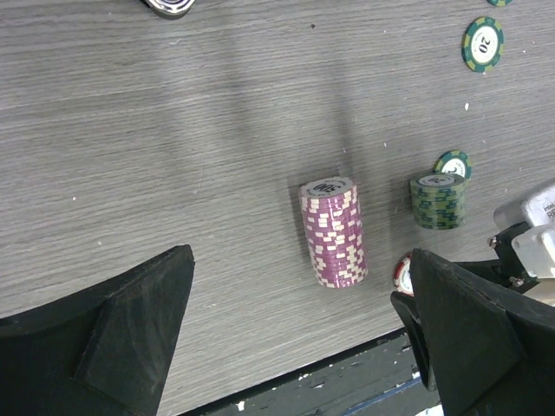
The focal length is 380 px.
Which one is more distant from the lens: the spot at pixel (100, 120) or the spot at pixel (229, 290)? My answer is the spot at pixel (229, 290).
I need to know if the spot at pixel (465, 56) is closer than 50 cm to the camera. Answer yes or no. yes
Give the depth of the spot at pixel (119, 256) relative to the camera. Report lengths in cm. The depth is 24.2 cm.
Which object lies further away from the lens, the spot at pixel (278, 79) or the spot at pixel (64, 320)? The spot at pixel (278, 79) lies farther out.
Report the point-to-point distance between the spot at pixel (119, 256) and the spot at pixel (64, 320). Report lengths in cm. It comes to 17.3 cm.
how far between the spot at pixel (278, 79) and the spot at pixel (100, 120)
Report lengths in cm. Somewhere around 10.8 cm.
